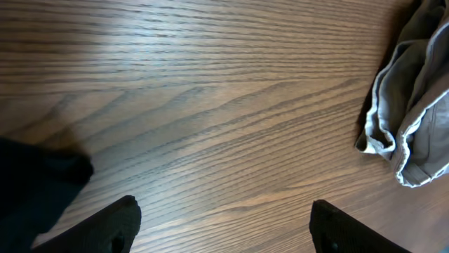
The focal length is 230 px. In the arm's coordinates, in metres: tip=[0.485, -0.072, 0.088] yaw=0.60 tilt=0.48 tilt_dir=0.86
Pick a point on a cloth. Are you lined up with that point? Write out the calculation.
Cloth: pixel (404, 134)
Spot straight below the gripper: (168, 133)
Error right in the image ≈ 0.270 m
Error up in the image ≈ -0.031 m
Image right, in the arm's axes = (cos(yaw), sin(yaw)) = (cos(0.60), sin(0.60)) = (0.825, 0.565)
Image up, in the arm's axes = (-sin(yaw), cos(yaw)) = (-0.565, 0.825)
Move = error right * image right + error up * image up = 0.270 * (0.825, 0.565) + (-0.031) * (-0.565, 0.825) = (0.240, 0.127) m
Target = tip + move = (0.485, -0.072) + (0.240, 0.127) = (0.725, 0.055) m
Length of the move = sqrt(0.240^2 + 0.127^2) = 0.272 m
Lined up (within 0.02 m)? 0.272 >= 0.02, so no
